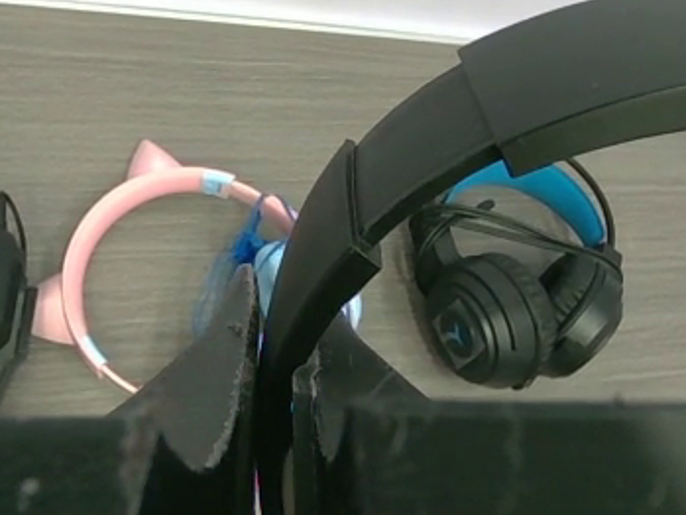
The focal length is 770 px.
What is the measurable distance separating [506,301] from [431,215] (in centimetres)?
10.0

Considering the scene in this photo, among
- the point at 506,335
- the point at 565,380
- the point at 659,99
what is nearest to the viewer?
the point at 659,99

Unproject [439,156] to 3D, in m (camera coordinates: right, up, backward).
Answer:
(0.011, 0.011, -0.085)

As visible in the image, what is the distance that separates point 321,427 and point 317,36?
647 mm

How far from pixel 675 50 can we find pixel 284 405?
0.064 metres

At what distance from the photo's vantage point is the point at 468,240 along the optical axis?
24.06 inches

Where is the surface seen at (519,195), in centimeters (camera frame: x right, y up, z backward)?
(15.5, 5.6, -68.8)

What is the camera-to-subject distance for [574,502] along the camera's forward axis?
0.034m

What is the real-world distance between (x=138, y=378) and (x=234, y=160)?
0.189 meters

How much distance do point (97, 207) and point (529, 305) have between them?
12.24 inches

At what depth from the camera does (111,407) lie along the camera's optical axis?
522mm

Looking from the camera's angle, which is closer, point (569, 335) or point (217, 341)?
point (217, 341)

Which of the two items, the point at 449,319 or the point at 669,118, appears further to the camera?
the point at 449,319

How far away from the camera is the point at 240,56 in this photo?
0.649m

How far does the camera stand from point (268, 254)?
531 millimetres

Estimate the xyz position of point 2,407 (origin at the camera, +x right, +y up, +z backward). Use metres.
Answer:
(-0.221, -0.097, -0.496)

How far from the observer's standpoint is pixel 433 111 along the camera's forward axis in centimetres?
9.1

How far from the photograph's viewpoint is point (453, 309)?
574mm

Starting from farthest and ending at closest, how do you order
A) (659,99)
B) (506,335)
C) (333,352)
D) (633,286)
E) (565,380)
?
(633,286)
(565,380)
(506,335)
(333,352)
(659,99)

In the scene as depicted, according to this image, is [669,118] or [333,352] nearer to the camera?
[669,118]

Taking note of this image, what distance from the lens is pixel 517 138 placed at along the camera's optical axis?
0.078m

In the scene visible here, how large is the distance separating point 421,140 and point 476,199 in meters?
0.572

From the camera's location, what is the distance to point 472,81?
0.088 meters
